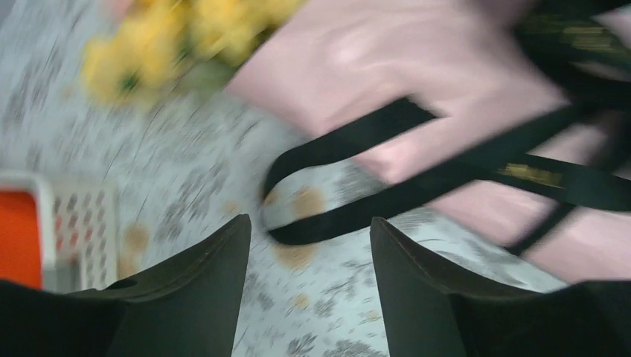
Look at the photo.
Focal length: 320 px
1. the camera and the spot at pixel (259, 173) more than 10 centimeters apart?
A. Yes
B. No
A.
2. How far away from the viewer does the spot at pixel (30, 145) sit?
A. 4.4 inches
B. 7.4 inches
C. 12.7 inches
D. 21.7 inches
C.
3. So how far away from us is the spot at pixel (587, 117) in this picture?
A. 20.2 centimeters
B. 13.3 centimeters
A.
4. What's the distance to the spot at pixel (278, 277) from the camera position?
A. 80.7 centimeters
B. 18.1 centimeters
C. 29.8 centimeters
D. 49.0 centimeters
C.
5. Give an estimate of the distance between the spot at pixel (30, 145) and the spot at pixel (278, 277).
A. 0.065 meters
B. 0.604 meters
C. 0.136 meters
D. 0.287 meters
D.
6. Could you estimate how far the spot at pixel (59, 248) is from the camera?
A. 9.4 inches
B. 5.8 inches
A.
